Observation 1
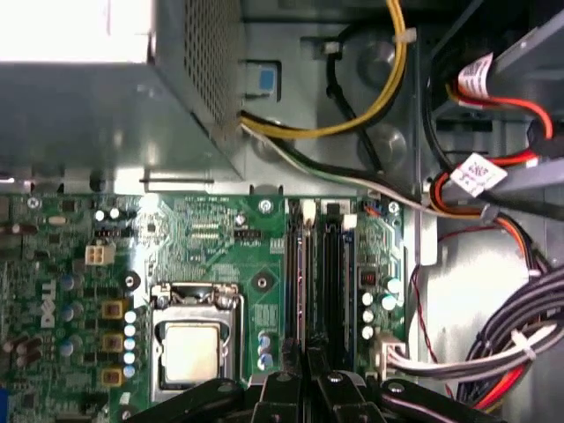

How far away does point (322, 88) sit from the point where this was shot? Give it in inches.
8.4 inches
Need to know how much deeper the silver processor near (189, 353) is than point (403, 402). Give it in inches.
3.9 inches
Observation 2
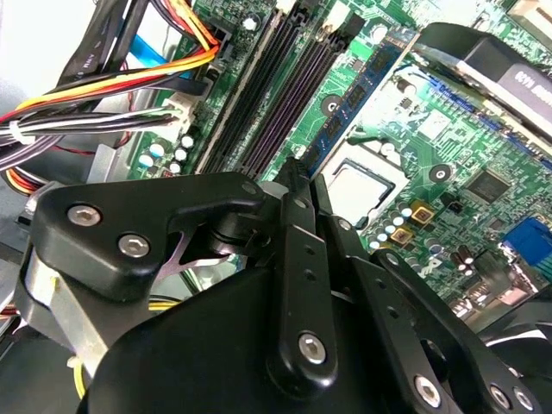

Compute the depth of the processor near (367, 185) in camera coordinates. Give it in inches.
7.7 inches
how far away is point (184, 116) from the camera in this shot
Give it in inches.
6.2 inches
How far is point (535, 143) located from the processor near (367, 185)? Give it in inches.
3.6 inches
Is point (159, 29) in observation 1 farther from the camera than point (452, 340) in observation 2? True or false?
False
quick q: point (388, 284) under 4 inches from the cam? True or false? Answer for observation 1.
False
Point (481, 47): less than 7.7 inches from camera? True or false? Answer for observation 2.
True
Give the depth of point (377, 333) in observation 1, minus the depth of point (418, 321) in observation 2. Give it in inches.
3.4 inches
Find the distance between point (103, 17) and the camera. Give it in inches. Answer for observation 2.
4.1 inches
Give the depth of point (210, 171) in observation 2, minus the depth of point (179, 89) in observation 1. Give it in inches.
4.5 inches
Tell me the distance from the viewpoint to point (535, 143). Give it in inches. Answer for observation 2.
4.2 inches
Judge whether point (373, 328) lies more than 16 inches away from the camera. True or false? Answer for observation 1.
False
